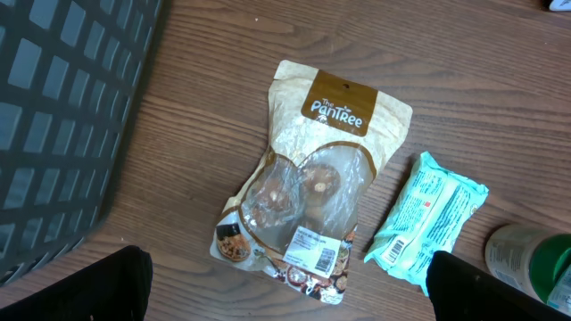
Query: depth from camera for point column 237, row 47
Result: 327 millimetres.
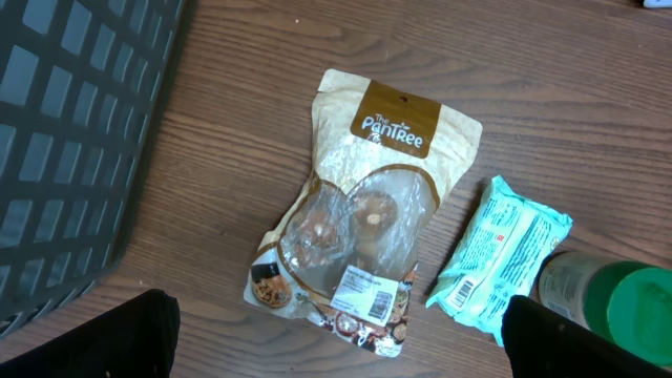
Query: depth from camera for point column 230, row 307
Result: 313 millimetres.
